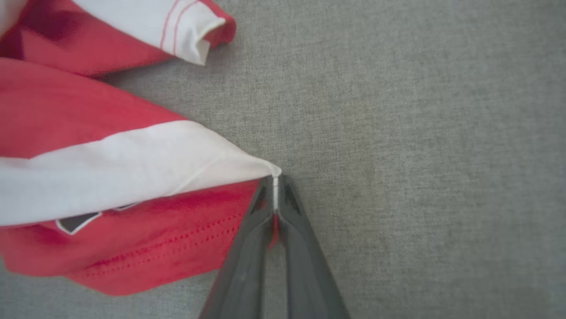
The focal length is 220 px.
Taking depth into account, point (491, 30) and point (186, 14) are 131 millimeters apart.
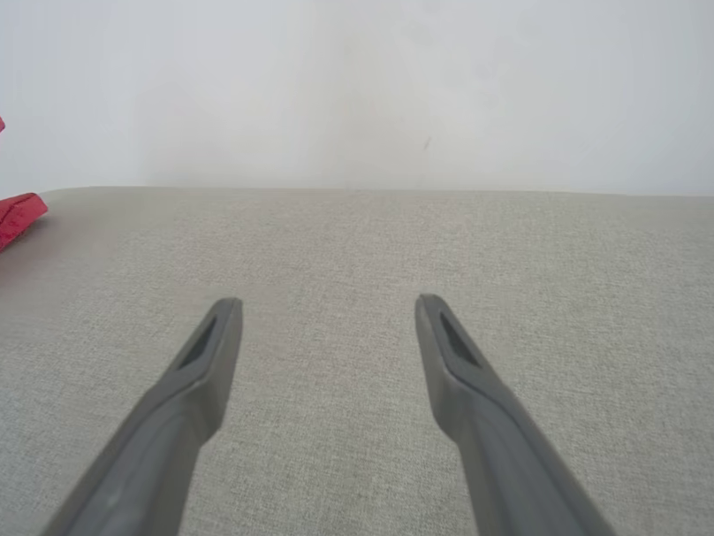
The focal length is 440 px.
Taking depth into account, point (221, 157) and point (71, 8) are 294 millimeters apart.
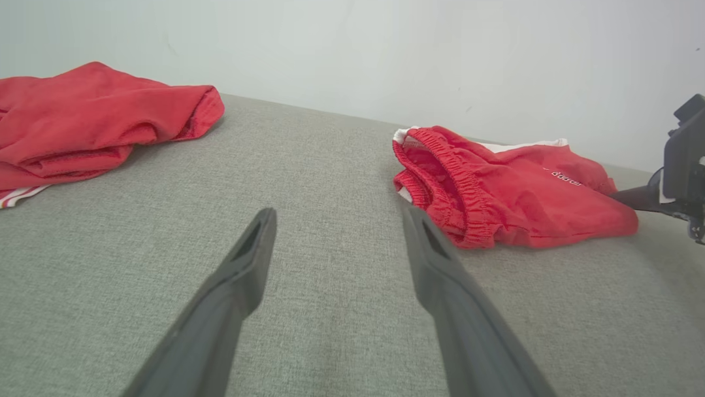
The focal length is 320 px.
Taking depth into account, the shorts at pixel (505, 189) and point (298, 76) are 475 millimeters apart.
